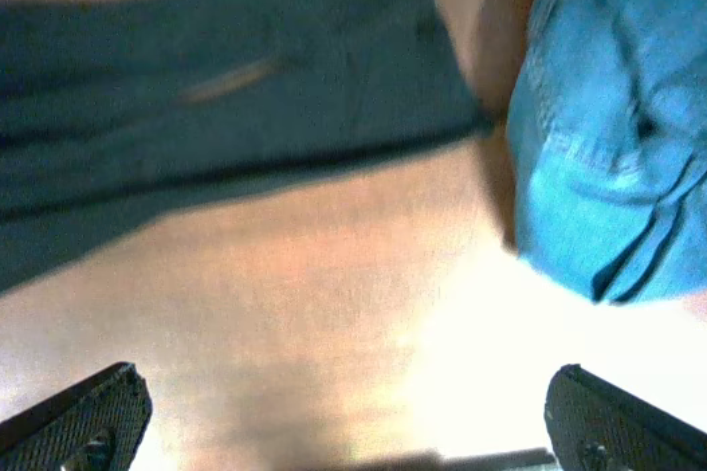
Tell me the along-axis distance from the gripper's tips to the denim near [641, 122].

29.3 cm forward.

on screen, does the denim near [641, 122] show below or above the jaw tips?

In the image, the denim near [641, 122] is above the jaw tips.

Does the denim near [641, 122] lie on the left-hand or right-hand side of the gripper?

For the denim near [641, 122], it's right.

